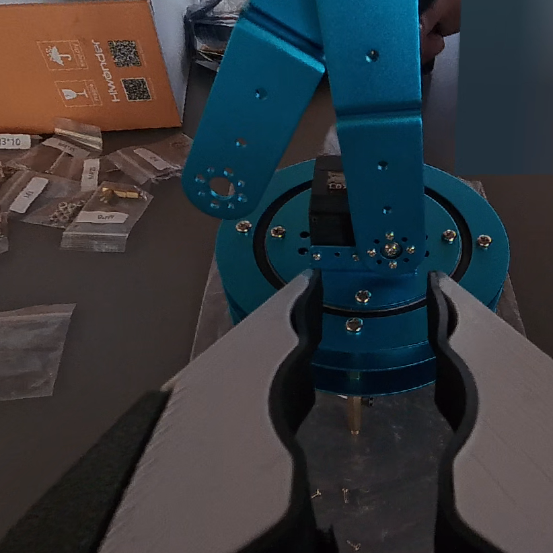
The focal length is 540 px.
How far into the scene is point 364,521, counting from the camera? 0.210 m
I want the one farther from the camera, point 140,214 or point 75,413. Point 140,214
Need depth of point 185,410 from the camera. 0.092 m
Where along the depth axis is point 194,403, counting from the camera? 0.093 m
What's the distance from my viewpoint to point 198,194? 0.188 m
